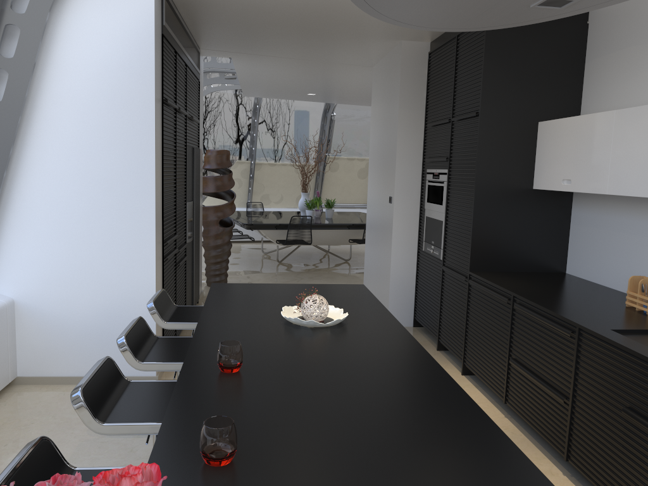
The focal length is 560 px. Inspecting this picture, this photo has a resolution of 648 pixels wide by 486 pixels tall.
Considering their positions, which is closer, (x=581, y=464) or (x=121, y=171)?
(x=581, y=464)

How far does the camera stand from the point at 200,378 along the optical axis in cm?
201

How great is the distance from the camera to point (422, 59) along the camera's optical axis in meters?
5.57

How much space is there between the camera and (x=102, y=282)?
4022 millimetres

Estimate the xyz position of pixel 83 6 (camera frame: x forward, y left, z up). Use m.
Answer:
(3.77, 1.62, 1.59)

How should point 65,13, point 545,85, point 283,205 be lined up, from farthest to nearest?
1. point 283,205
2. point 545,85
3. point 65,13

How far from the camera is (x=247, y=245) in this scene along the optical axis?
11620 mm

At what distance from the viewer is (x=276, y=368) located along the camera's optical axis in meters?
2.13

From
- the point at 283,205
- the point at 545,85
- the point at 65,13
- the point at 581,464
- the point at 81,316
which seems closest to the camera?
the point at 581,464

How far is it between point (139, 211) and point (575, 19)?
11.7 ft

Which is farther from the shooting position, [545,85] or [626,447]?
[545,85]

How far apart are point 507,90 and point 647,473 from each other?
9.33ft

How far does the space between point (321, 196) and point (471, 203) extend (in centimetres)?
860

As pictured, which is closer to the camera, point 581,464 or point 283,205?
point 581,464

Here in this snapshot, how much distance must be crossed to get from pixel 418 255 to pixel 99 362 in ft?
13.5

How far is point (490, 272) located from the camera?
4420mm

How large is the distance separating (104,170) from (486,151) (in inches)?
111

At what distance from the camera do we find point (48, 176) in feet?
12.8

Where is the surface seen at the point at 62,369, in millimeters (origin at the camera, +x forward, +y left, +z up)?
(4074, 1895, -917)

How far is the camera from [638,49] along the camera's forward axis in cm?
373

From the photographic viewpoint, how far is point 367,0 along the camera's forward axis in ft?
3.59

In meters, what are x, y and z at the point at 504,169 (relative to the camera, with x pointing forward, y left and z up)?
(4.35, -1.40, 0.57)

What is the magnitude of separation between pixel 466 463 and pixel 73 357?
3.40 m
